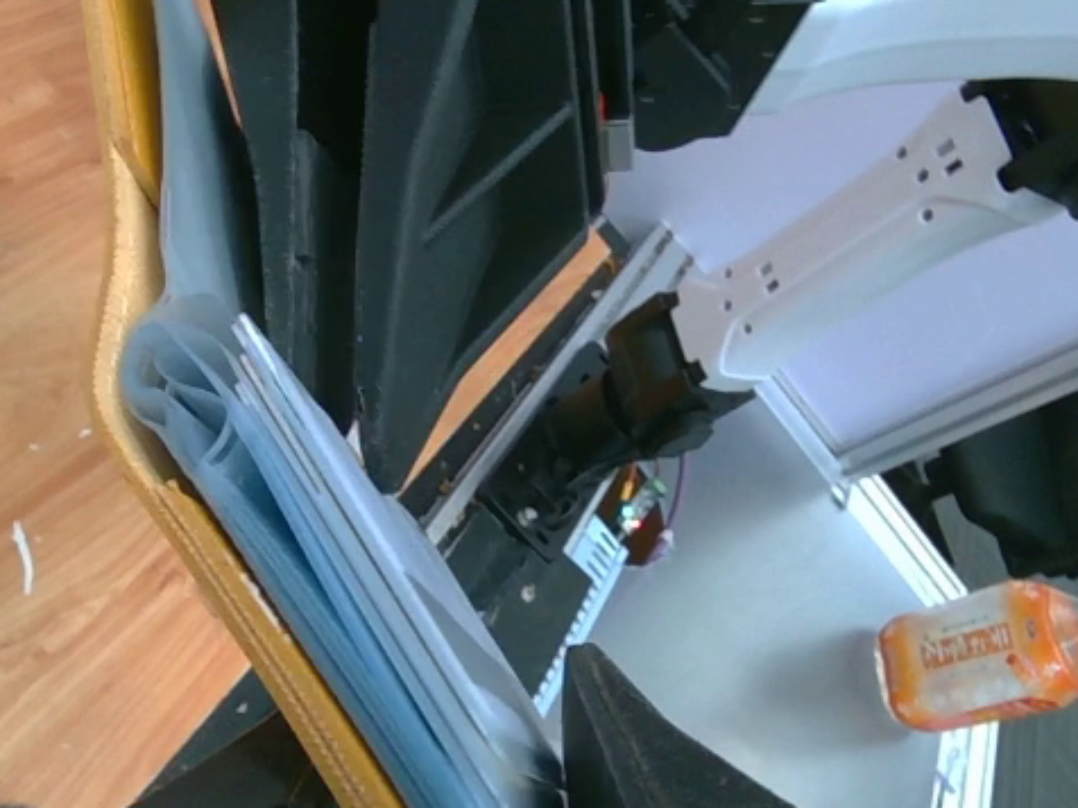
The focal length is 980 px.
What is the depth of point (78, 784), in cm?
41.7
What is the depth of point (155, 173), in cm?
12.0
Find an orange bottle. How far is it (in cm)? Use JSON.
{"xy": [995, 657], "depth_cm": 77.0}
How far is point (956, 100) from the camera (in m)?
0.443
